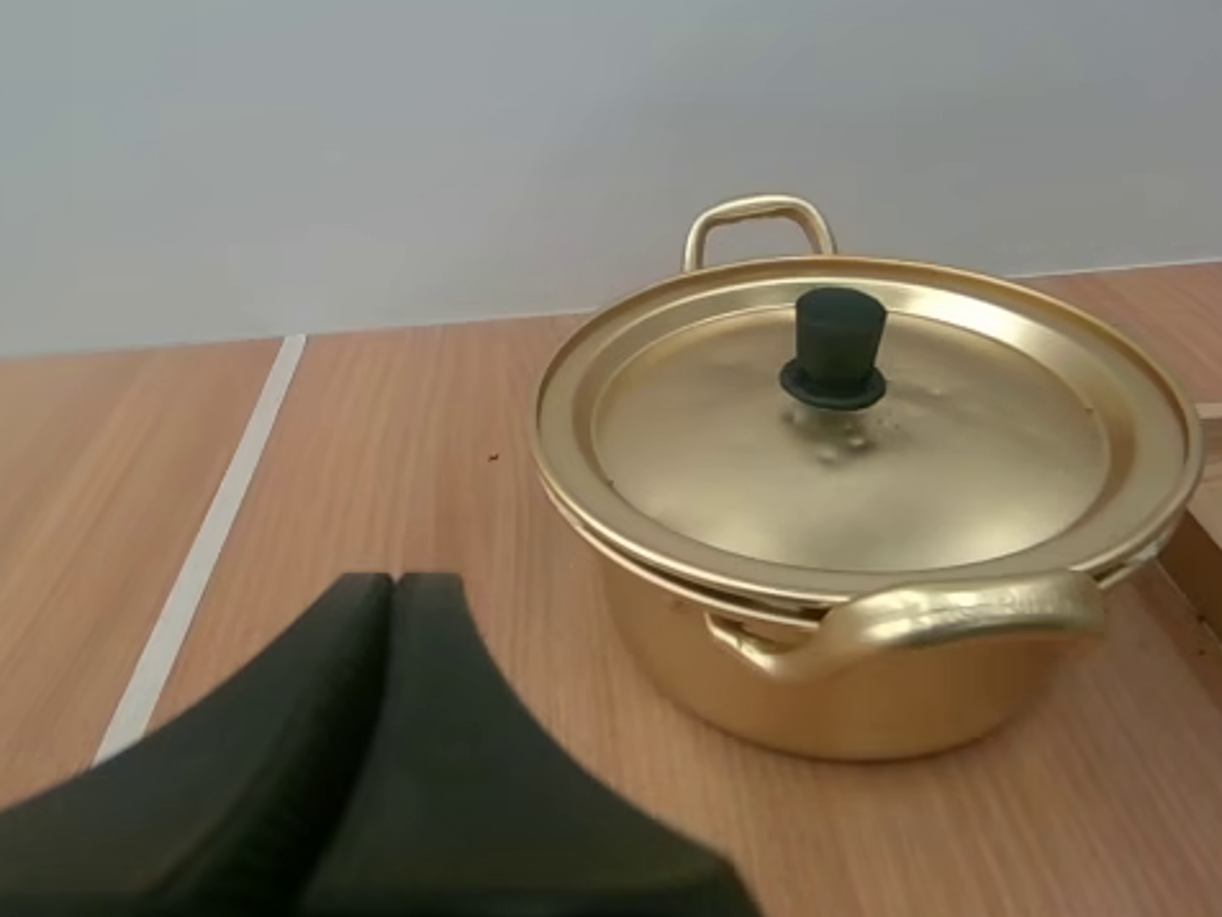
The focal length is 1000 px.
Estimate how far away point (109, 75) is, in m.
0.439
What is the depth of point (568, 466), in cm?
26.5
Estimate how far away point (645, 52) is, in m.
0.424
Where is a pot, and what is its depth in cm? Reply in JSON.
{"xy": [874, 574], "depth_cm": 21.5}
